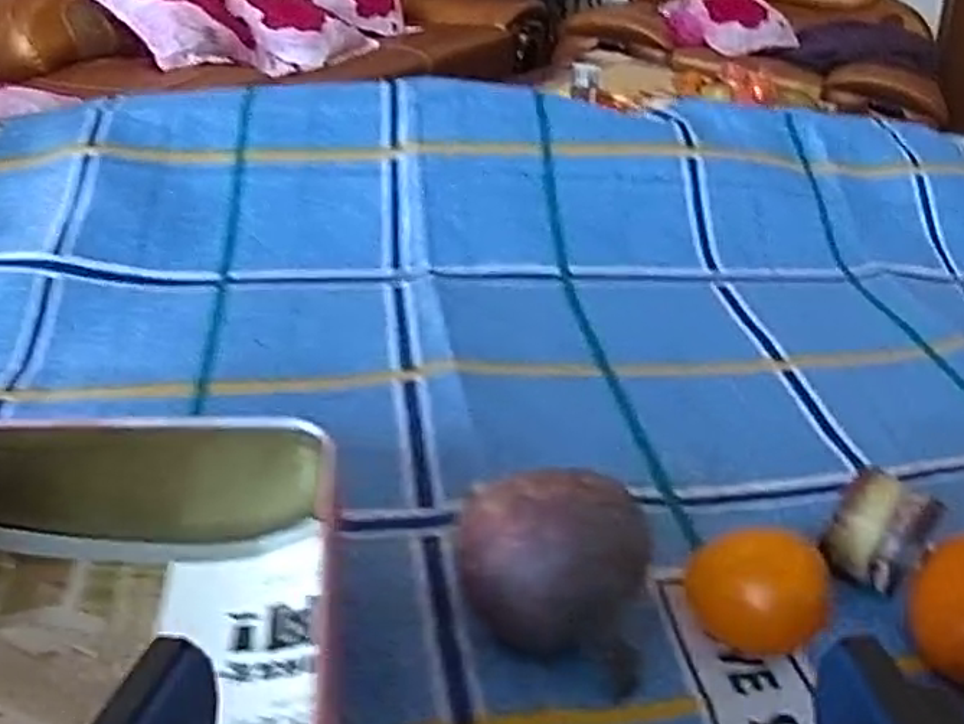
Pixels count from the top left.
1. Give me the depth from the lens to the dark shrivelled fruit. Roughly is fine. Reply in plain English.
0.20 metres.
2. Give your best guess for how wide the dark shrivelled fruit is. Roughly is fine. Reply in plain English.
I'd put it at 0.04 metres.
